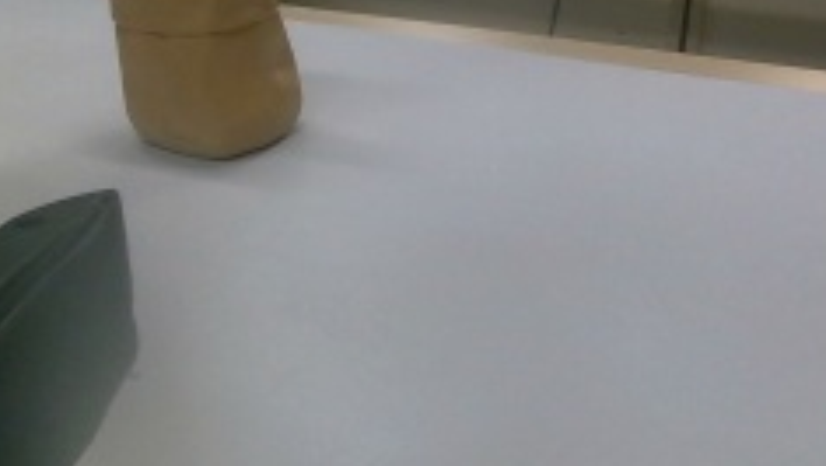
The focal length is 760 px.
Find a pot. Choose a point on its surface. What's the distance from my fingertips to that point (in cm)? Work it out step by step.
Where the fingertips would meet: at (489, 208), depth ~ 11.2 cm
Pot: at (208, 61), depth ~ 33.2 cm
Ahead = object depth - fingertip depth = 33.2 - 11.2 = 22.0 cm
Right of the fingertips ~ -10.5 cm
Down from the fingertips ~ -5.1 cm
Straight-line distance = sqrt(ahead**2 + right**2 + down**2) = sqrt(22.0**2 + (-10.5)**2 + (-5.1)**2) = 24.9 cm
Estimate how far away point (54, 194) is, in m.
0.327
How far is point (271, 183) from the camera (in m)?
0.332
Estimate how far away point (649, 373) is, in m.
0.222
